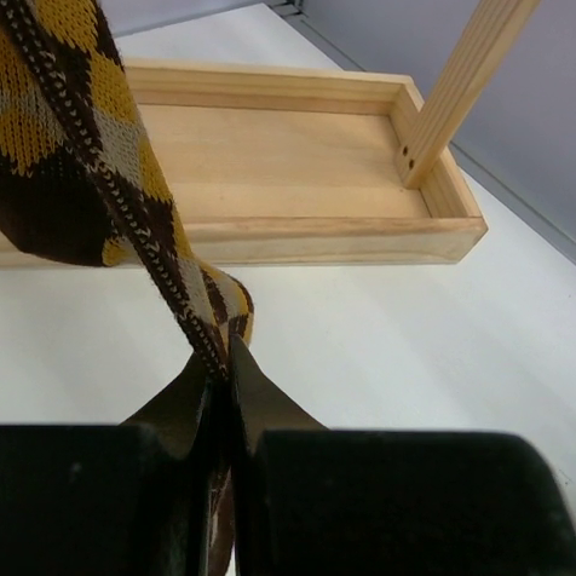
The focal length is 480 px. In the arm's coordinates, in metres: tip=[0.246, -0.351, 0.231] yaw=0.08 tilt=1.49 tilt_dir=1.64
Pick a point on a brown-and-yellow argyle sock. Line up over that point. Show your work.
Brown-and-yellow argyle sock: pixel (36, 133)
Spot straight below the gripper: (184, 499)
Error right in the image ≈ -0.054 m
Error up in the image ≈ 0.034 m
Image right, in the arm's axes = (cos(yaw), sin(yaw)) = (cos(0.08), sin(0.08)) = (0.997, 0.080)
Image up, in the arm's axes = (-sin(yaw), cos(yaw)) = (-0.080, 0.997)
Move = error right · image right + error up · image up = -0.054 · (0.997, 0.080) + 0.034 · (-0.080, 0.997) = (-0.057, 0.030) m
Target = tip + move = (0.246, -0.351) + (-0.057, 0.030) = (0.189, -0.321) m
Length of the move = √((-0.057)² + 0.030²) = 0.064 m
Lined up already (within 0.02 m)? 0.064 ≥ 0.02, so no
